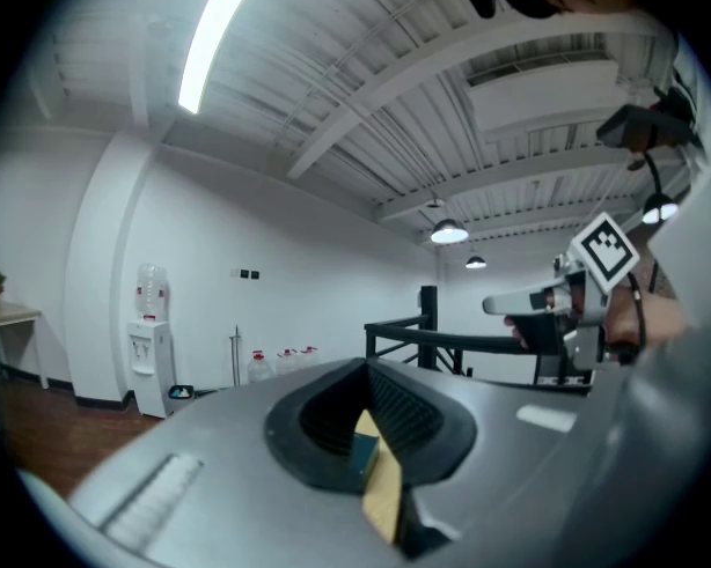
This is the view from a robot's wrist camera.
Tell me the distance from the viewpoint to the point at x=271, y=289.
183.6 cm
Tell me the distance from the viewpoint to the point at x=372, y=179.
227.2 cm
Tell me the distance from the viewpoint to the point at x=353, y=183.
242.9 cm
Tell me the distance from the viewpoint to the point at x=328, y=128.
122.3 cm
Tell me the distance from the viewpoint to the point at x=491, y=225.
314.6 cm
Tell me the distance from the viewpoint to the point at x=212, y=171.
130.4 cm
